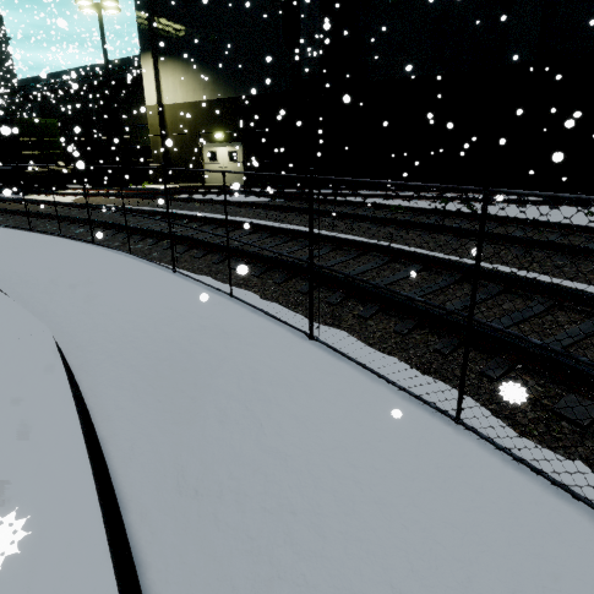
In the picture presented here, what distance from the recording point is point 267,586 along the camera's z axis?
258cm

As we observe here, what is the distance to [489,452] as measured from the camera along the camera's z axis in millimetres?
3477

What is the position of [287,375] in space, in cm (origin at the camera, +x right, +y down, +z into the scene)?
(-13, 85, 445)

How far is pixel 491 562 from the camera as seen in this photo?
8.68 ft

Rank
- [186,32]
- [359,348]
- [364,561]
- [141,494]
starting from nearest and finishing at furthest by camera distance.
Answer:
[364,561] < [141,494] < [359,348] < [186,32]

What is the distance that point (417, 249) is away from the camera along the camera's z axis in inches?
366

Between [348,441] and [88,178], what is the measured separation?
2927 cm

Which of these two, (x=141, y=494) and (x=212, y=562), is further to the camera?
(x=141, y=494)

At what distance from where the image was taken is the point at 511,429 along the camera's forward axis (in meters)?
3.75

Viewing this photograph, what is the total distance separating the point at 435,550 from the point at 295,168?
2011cm

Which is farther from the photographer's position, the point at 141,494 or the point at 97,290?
the point at 97,290

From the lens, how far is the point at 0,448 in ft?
10.2

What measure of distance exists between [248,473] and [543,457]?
2.37m

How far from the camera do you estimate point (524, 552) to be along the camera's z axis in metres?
2.70

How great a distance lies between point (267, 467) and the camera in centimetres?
332

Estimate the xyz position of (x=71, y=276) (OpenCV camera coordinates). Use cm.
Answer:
(-469, -44, 771)

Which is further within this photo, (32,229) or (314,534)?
(32,229)

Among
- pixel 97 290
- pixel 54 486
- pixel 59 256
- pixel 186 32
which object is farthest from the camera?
pixel 186 32

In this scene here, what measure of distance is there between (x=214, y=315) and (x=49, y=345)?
2.22m

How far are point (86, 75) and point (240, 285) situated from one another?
144ft

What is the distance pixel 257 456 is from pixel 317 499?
66 centimetres

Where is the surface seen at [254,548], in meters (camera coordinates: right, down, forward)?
(-0.31, 1.68, 2.80)

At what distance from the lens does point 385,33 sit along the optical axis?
56.6 ft
